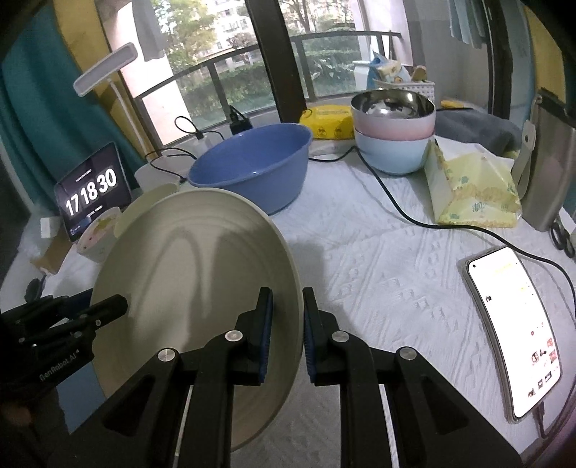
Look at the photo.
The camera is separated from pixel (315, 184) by 31.6cm.
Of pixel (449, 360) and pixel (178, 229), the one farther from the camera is pixel (178, 229).
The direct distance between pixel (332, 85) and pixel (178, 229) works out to 207.2cm.
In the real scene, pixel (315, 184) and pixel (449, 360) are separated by 27.5cm, point to point.
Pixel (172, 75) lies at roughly 130.9cm from the camera.
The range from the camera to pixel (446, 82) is 131.1cm.
